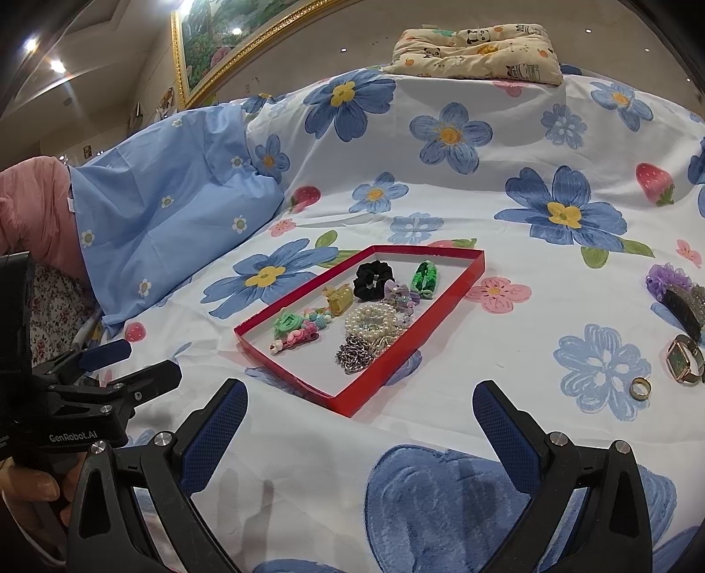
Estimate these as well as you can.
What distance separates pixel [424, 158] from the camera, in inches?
21.2 in
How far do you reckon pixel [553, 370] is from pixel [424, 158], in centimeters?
52.3 cm
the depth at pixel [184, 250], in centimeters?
58.8 cm
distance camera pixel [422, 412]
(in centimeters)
18.5 cm
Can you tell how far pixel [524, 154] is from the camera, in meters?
0.434 m
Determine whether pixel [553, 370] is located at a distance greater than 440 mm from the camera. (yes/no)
No
